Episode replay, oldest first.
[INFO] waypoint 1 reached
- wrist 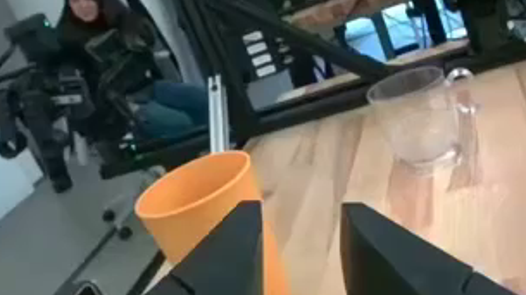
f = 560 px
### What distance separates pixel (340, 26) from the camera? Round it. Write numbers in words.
Seventy inches.

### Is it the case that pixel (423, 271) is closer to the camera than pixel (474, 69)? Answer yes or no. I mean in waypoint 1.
Yes.

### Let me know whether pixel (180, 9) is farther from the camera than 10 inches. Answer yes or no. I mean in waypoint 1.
Yes.

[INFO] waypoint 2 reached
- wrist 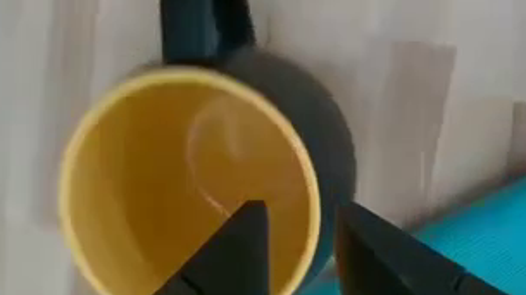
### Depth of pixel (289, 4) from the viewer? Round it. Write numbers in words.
Eleven inches.

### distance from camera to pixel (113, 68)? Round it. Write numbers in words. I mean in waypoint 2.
Twelve inches.

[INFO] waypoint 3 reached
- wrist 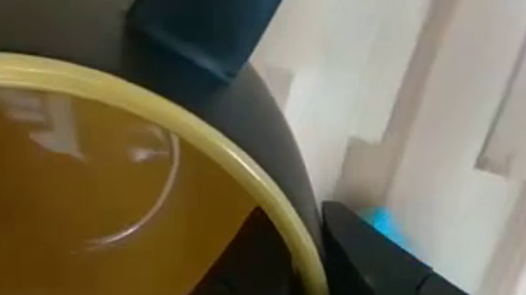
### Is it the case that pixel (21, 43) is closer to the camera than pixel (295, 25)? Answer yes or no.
Yes.

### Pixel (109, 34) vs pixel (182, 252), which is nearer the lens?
Pixel (109, 34).

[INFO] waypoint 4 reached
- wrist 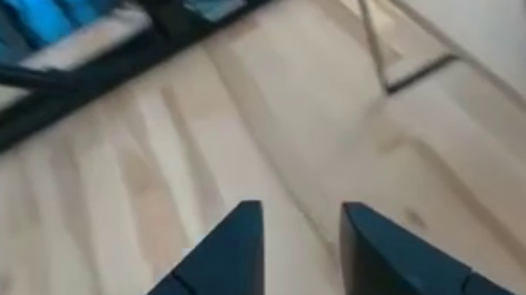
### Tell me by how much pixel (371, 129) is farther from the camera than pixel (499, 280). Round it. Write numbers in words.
Five inches.

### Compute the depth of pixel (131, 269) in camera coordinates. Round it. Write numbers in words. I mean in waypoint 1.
Twenty-four inches.

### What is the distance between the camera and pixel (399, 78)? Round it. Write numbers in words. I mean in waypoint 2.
Eleven inches.

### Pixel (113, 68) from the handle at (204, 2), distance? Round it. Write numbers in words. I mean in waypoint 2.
Four inches.

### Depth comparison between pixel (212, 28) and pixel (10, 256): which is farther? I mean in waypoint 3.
Pixel (10, 256).

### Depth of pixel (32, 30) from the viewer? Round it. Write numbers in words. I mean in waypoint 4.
Sixty-six inches.

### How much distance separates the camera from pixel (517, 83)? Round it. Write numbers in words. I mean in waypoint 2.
Ten inches.

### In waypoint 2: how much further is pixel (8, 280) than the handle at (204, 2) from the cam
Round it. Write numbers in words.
Five inches.

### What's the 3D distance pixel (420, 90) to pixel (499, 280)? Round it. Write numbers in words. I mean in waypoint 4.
Eight inches.

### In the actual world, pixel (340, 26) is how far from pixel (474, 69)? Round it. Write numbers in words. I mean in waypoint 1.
Forty-three inches.

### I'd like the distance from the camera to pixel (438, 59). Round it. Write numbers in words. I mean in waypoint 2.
Ten inches.

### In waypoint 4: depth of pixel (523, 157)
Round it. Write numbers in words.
Seventeen inches.

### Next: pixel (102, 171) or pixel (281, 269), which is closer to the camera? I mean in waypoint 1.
Pixel (281, 269).

